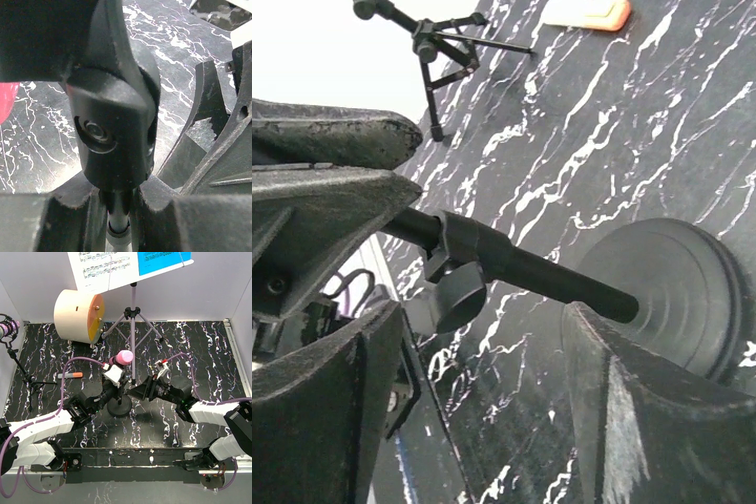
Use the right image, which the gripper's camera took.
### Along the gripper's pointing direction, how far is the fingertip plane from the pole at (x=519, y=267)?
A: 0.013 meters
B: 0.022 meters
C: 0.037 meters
C: 0.037 meters

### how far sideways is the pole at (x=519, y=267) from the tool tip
0.015 meters to the right

